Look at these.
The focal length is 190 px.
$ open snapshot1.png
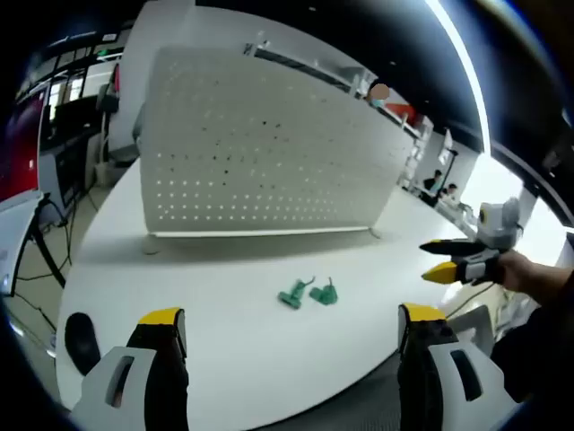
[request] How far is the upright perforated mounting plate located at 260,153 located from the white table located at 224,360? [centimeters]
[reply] 34.8 centimetres
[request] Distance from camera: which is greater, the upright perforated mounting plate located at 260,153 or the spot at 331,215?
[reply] the spot at 331,215
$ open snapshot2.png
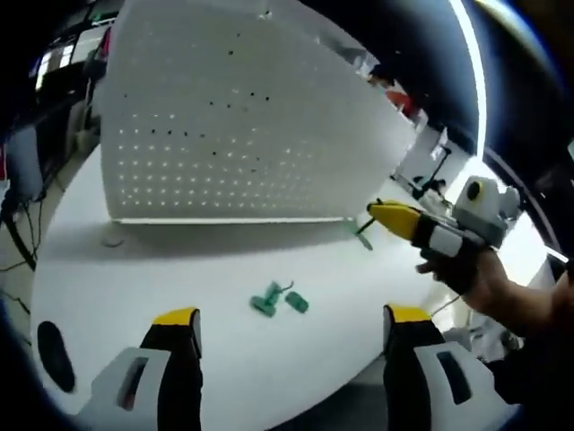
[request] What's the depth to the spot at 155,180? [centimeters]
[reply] 24.3 centimetres
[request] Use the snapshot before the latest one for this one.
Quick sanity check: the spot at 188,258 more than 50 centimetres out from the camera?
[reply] no
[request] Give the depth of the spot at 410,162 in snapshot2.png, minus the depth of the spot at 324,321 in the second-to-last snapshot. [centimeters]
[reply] 390.8 centimetres
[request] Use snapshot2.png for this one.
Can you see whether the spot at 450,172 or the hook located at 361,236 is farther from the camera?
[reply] the spot at 450,172
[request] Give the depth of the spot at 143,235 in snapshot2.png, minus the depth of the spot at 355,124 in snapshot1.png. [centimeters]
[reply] -11.7 centimetres
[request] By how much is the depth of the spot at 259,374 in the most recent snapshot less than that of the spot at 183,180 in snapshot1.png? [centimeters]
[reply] 11.0 centimetres
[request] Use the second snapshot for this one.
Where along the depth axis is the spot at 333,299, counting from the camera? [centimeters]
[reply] 35.0 centimetres
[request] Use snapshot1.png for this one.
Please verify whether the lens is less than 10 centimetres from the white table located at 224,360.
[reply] no
